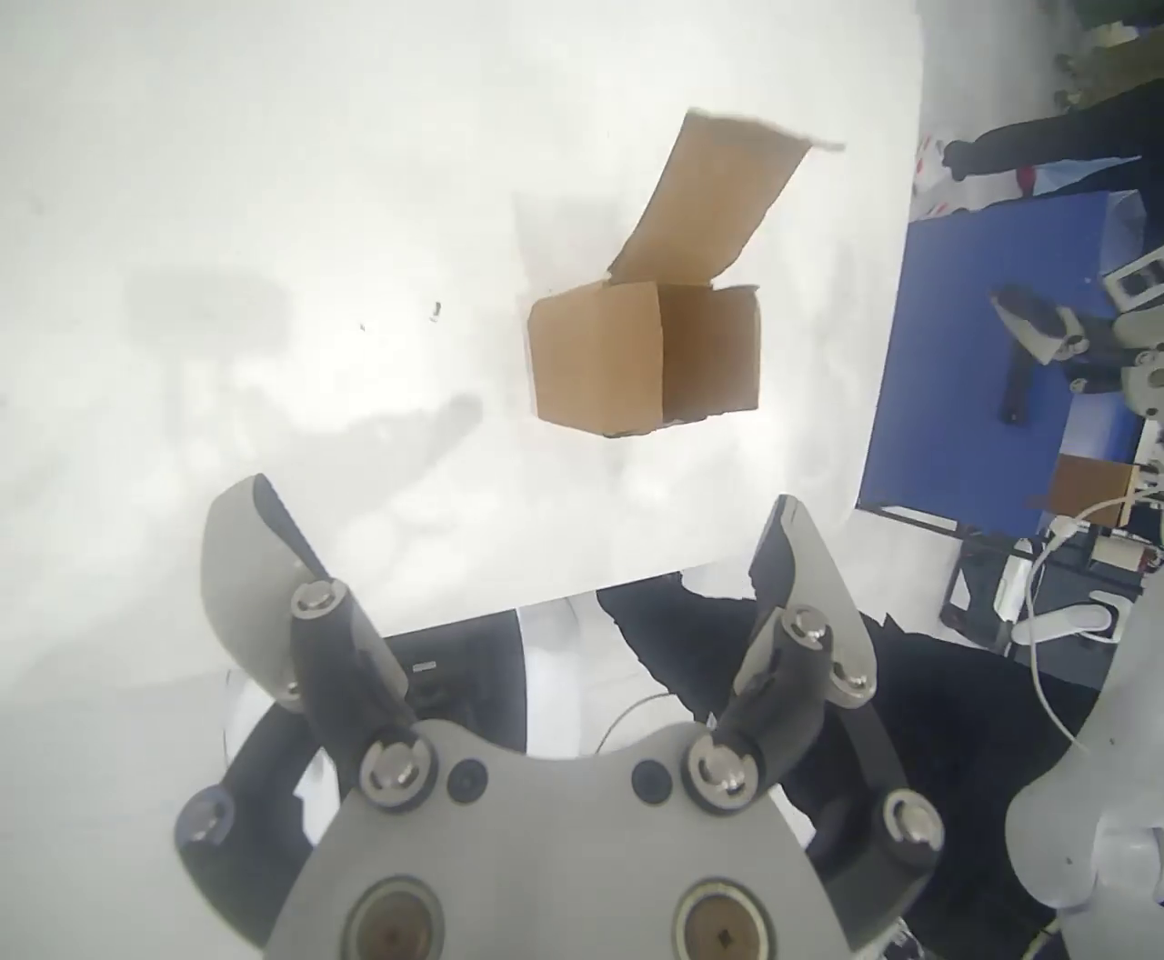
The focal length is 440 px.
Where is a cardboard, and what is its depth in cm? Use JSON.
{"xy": [644, 348], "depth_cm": 21.0}
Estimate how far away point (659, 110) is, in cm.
29.9
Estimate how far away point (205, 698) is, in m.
0.750
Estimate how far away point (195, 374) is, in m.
0.211
